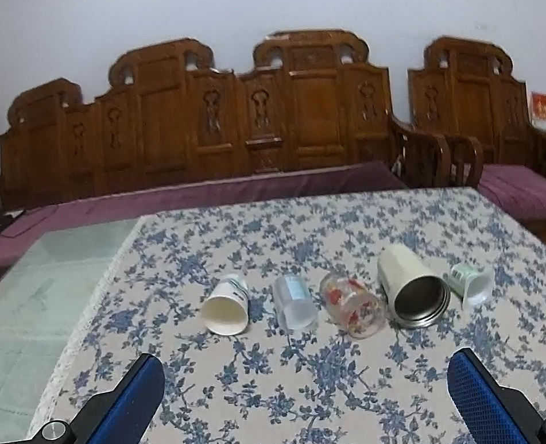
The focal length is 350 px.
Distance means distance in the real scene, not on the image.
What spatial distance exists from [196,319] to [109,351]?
15.5cm

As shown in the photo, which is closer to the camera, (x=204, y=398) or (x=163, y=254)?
(x=204, y=398)

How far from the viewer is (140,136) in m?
1.571

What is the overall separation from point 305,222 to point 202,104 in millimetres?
978

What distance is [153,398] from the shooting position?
0.336 ft

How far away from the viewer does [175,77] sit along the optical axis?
59.60 inches

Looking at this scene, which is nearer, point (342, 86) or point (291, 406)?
point (291, 406)

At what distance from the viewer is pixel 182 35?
1469 millimetres

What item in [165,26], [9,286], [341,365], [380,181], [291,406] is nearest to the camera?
[291,406]

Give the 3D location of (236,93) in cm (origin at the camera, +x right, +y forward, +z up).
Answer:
(-17.2, 153.4, 58.3)

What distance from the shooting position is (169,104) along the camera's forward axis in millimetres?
1544

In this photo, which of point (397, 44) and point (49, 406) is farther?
point (397, 44)

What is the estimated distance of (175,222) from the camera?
2.977ft

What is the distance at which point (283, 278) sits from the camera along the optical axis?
0.543 meters

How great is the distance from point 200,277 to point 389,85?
51.68 inches

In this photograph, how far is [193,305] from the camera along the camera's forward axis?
0.585 m

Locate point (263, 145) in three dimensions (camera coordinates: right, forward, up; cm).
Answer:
(-4.7, 157.0, 34.4)

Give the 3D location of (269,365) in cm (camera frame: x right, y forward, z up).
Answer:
(-0.7, 45.2, -19.3)

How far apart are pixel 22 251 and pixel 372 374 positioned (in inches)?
52.20

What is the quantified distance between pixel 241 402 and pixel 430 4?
1.823 metres

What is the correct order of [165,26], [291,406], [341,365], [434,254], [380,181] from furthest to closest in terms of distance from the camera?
[165,26]
[380,181]
[434,254]
[341,365]
[291,406]

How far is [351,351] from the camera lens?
17.94 inches

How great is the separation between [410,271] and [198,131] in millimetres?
1315
